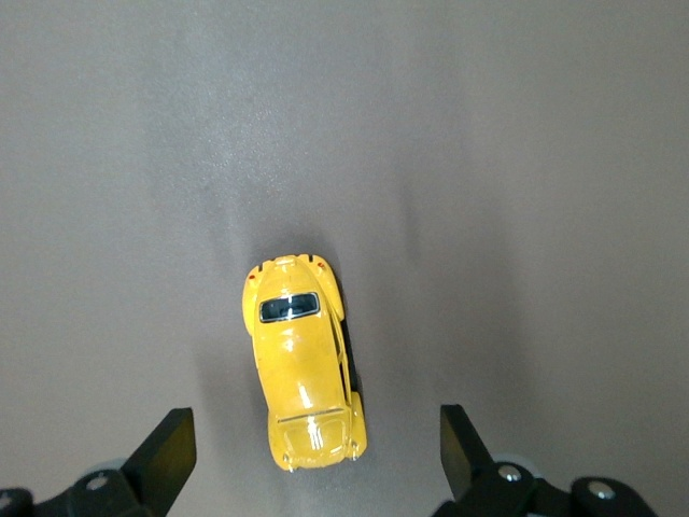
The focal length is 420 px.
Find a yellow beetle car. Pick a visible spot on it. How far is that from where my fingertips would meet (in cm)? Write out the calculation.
Where the fingertips would meet: at (319, 411), depth ≈ 16.4 cm
Yellow beetle car: at (293, 309), depth ≈ 18.8 cm
Forward = object depth - fingertip depth = 18.8 - 16.4 = 2.4 cm
Right of the fingertips ≈ -1.3 cm
Down from the fingertips ≈ -3.8 cm
Total distance = √(forward² + right² + down²) = √(2.4² + (-1.3)² + (-3.8)²) = 4.7 cm
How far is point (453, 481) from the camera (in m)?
0.131
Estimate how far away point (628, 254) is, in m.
0.226
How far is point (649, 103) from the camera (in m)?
0.219
